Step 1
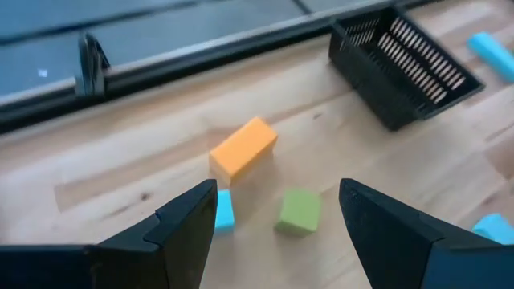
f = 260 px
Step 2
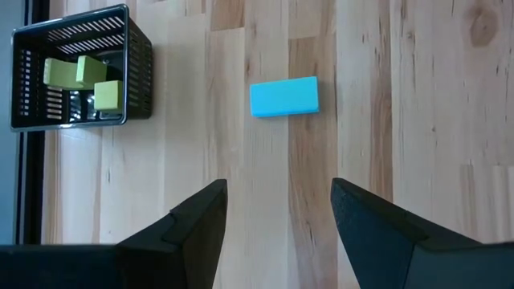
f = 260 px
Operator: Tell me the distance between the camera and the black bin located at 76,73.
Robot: Estimated at 30.0 cm.
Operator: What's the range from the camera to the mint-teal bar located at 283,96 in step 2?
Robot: I'd say 23.0 cm.
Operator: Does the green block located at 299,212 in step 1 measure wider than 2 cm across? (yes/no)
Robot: Yes
